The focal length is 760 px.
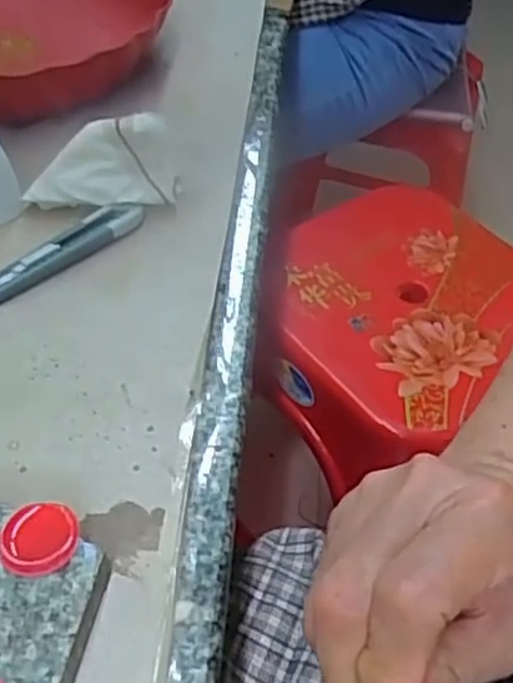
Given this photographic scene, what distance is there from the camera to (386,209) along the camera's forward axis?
2.785 feet

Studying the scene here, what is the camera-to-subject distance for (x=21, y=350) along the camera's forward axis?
358mm

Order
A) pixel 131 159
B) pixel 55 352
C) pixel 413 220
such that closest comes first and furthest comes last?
pixel 55 352 < pixel 131 159 < pixel 413 220

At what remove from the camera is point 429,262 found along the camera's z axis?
0.797 meters

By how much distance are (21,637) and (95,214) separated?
0.229 m

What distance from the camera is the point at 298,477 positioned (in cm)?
121.4

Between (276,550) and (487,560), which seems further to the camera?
(276,550)

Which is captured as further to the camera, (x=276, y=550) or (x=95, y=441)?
(x=276, y=550)

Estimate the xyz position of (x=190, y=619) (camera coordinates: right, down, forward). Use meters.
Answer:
(-0.024, 0.102, 0.279)

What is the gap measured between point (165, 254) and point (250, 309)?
66 millimetres

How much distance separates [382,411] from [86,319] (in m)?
0.345

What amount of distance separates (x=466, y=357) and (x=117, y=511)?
1.561 ft

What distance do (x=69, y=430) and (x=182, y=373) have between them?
5.9 centimetres

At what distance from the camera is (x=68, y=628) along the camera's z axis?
25.5 cm

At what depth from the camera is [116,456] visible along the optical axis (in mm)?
319

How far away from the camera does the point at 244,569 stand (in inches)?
17.08

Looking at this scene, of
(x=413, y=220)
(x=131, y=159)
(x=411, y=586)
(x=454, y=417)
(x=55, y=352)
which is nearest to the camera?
(x=411, y=586)

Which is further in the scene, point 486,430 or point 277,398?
point 277,398

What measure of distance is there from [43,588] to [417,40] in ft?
2.962

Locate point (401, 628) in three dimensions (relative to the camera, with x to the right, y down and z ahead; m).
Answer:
(0.037, 0.074, 0.194)

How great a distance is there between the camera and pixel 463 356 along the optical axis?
2.316 ft

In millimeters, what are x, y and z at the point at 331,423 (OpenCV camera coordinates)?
(70, 77, 702)

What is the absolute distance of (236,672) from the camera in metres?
0.386
